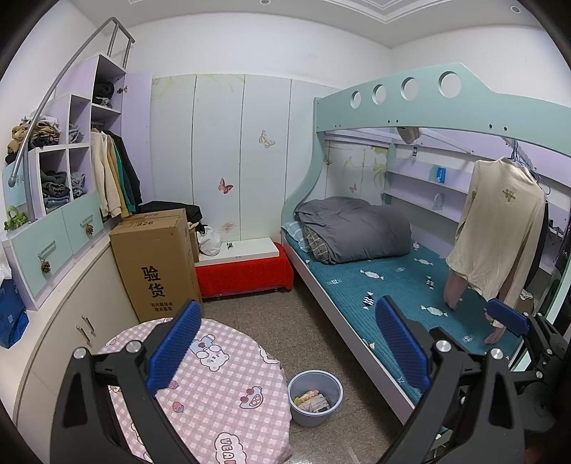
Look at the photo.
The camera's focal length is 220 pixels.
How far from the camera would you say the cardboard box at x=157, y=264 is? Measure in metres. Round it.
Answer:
Roughly 1.1 meters
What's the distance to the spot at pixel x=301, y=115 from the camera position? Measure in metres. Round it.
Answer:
Roughly 1.7 meters
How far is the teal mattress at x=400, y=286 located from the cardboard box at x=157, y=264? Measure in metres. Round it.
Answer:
Roughly 1.5 meters
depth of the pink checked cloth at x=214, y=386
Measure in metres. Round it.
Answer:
Roughly 0.4 meters
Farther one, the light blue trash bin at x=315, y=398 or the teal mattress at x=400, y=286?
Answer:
The teal mattress
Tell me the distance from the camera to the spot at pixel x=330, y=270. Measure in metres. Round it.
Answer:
Roughly 1.4 meters
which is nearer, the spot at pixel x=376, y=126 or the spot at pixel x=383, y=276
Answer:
The spot at pixel x=376, y=126
